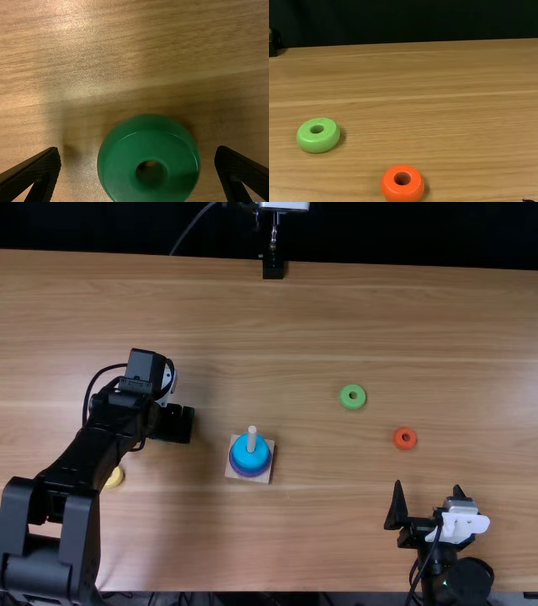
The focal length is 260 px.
sensor-to-point (406, 185) distance:
25.1 cm
further back: point (536, 62) or point (324, 87):
point (536, 62)
point (331, 114) depth estimate:
38.0 cm
viewer distance to point (319, 55):
55.6 cm
